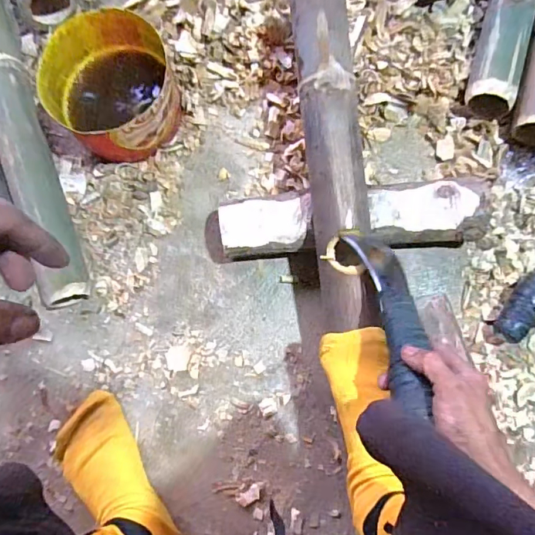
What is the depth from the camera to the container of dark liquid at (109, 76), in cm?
57.4
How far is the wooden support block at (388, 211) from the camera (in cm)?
55.9
